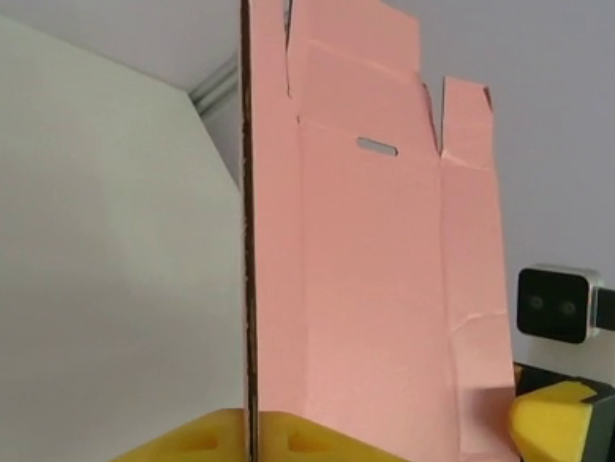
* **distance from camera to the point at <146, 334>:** 512mm
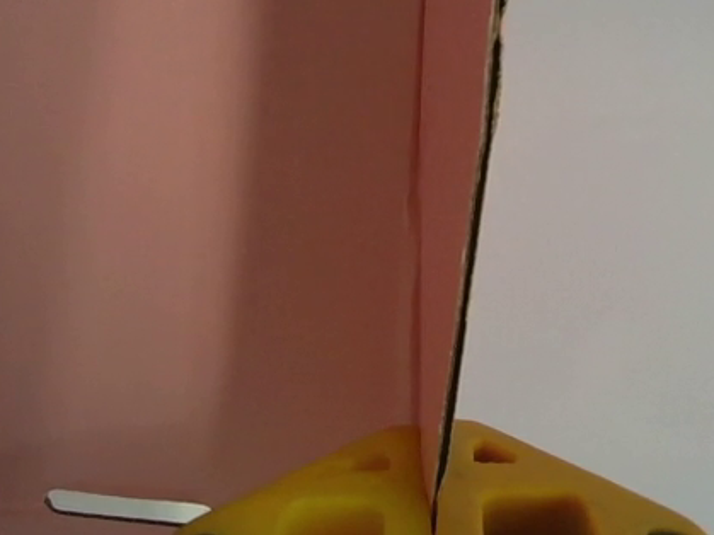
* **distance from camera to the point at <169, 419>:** 99mm
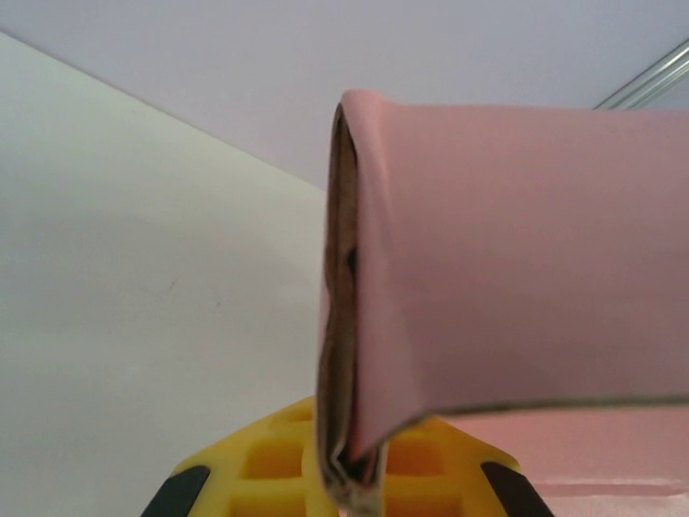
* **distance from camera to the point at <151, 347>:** 274mm
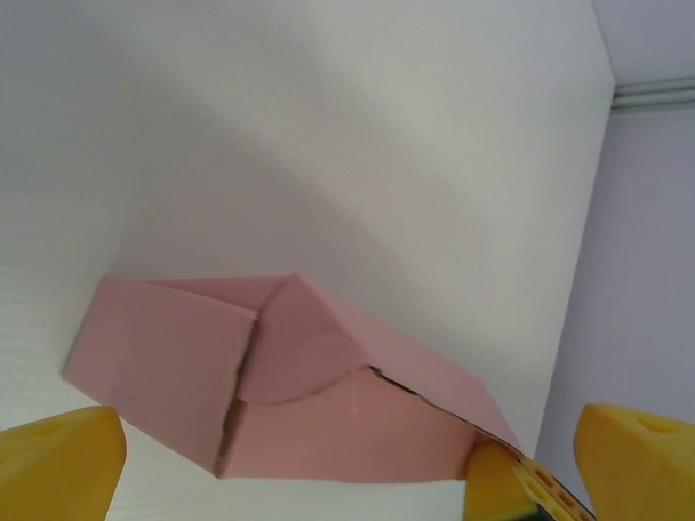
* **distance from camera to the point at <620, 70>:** 700mm
